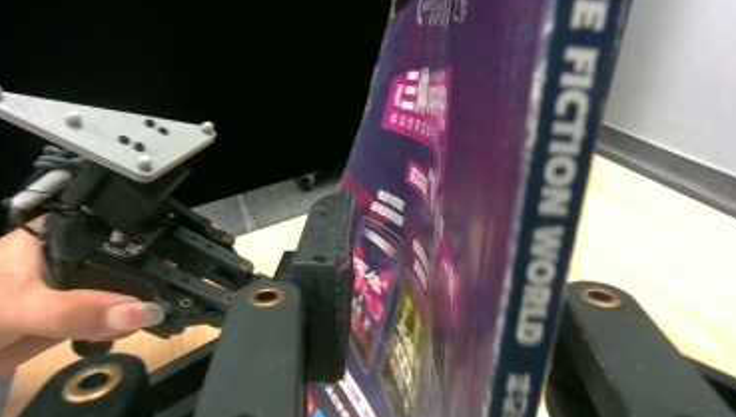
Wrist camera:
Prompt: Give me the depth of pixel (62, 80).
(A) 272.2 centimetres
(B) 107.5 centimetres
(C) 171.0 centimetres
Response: B

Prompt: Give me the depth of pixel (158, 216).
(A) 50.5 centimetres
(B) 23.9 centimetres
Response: B

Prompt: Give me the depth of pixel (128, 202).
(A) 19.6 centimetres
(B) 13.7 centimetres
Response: A

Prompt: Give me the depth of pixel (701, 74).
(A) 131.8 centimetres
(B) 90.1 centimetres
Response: A

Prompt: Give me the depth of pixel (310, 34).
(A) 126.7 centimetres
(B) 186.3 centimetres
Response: A

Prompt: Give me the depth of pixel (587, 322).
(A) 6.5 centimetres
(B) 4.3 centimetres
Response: A

